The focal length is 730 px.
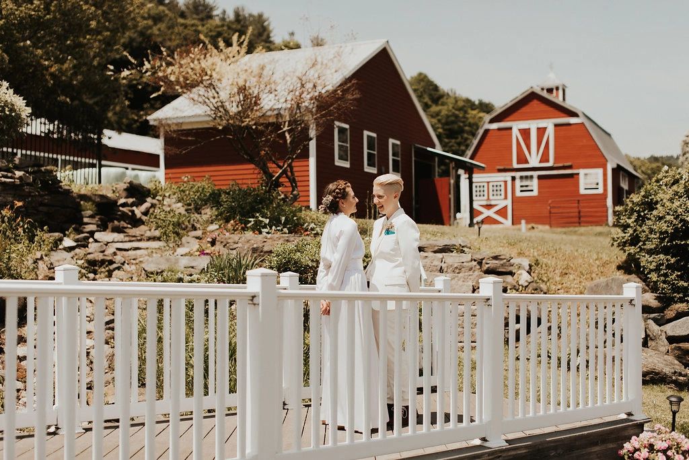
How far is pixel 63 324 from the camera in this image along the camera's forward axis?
14.9ft

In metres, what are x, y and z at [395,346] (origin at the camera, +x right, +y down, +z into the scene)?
(0.30, 0.68, 4.23)

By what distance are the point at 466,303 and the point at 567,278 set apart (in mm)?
8819

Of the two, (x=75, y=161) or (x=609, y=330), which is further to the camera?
(x=75, y=161)

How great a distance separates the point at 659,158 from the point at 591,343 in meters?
71.4

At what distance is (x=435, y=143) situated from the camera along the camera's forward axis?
27625 mm

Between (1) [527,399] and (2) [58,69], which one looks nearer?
(1) [527,399]

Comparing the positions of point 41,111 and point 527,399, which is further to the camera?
point 41,111

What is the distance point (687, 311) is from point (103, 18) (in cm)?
1709

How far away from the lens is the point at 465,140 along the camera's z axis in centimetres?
5250

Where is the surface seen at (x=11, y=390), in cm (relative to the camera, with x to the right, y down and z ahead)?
(-132, 64, 288)

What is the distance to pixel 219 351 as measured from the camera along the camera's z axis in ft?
11.4

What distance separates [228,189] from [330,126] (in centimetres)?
447

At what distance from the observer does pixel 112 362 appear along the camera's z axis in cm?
841

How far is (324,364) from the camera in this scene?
493cm

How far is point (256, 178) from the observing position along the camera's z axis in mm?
19562

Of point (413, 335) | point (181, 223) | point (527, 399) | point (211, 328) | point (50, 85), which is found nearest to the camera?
point (413, 335)

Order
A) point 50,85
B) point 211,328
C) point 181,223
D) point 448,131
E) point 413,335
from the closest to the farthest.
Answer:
point 413,335 < point 211,328 < point 181,223 < point 50,85 < point 448,131

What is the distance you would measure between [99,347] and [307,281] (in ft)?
25.7

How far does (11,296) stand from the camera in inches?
113

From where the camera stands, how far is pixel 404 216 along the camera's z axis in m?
4.98

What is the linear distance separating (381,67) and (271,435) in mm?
20945

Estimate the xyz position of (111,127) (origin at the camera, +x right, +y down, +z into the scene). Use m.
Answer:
(-9.40, -4.13, 29.41)
